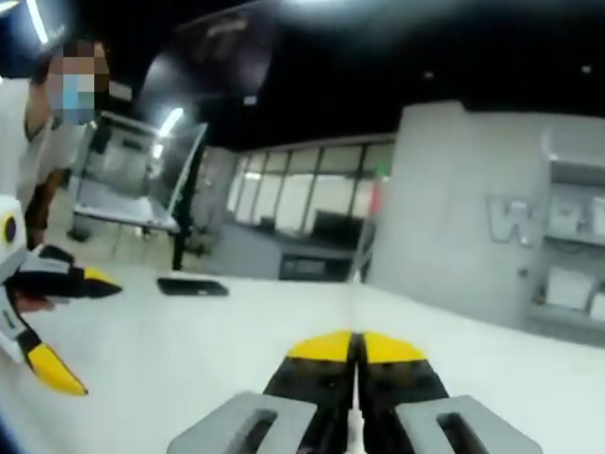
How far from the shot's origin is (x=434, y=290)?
2303 millimetres

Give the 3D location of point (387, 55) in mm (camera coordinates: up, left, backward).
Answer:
(1692, -770, -2094)

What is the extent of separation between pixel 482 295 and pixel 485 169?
126.5 centimetres

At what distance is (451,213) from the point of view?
2.315 meters

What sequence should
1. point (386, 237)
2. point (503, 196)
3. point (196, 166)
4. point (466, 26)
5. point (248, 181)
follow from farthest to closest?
point (248, 181) → point (386, 237) → point (503, 196) → point (466, 26) → point (196, 166)

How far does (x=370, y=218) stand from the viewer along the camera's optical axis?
2788 mm

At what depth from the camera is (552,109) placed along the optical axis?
1535 mm

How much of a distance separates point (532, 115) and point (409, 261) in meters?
2.083

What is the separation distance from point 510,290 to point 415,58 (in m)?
2.398

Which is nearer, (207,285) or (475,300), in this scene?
(207,285)

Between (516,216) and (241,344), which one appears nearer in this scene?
(241,344)

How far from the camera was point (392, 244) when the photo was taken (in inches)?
104.75

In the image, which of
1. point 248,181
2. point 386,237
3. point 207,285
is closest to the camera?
point 207,285

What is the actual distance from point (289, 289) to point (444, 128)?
2572mm

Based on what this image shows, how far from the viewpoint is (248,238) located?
8.326ft

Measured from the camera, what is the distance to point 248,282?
75.3cm

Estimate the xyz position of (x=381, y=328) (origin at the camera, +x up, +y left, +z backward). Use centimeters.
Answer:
(-24.7, -18.2, -58.5)

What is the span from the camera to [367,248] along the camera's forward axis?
2789 mm

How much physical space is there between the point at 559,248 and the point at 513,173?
88.4cm

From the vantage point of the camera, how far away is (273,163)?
523.2cm

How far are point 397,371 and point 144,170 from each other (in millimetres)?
5083

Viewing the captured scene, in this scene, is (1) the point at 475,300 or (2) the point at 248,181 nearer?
(1) the point at 475,300

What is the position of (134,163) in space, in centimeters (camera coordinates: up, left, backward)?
(105.1, 306.4, -393.1)
